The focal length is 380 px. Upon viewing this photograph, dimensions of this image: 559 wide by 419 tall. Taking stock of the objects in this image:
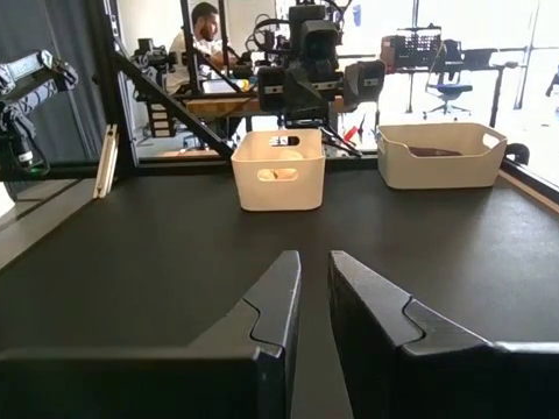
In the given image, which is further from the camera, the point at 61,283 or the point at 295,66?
the point at 295,66

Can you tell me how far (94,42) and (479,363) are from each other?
2.458 feet

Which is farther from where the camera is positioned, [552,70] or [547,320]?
[552,70]

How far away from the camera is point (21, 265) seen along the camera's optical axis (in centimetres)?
45.0

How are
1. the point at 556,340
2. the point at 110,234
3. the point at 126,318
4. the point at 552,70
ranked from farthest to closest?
the point at 552,70 > the point at 110,234 > the point at 126,318 > the point at 556,340

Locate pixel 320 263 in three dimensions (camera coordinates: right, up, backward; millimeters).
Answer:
(45, -59, -409)

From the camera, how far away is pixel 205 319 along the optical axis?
34.0 centimetres

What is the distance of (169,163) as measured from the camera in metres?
0.755

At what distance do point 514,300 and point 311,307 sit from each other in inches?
7.11

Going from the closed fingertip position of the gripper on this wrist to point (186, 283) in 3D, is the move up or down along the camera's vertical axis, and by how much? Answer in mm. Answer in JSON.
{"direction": "down", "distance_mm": 58}

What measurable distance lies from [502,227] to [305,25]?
0.372m

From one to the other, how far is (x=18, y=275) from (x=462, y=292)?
47.6 cm

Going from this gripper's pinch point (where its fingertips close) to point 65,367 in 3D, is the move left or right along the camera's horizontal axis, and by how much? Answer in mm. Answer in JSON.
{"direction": "left", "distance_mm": 32}

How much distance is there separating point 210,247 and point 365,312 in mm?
401

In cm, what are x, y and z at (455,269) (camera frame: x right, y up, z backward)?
(18.0, -6.1, -38.1)

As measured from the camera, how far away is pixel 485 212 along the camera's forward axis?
0.487m

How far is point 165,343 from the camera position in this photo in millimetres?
315

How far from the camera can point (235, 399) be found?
3.5 cm

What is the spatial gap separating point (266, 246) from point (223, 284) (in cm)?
8.3

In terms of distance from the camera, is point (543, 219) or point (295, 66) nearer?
point (543, 219)

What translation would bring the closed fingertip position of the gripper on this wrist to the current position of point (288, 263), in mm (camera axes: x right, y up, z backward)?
(-10, 5, 14)

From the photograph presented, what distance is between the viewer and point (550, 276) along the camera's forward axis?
1.172 ft

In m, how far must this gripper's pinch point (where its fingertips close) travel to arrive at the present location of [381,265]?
0.305

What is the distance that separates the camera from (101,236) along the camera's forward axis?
19.97 inches

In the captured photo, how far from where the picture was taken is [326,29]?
0.521 meters

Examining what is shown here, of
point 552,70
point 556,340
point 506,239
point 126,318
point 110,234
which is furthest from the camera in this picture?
point 552,70

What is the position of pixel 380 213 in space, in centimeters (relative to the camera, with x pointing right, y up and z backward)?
(13.6, -0.5, -50.8)
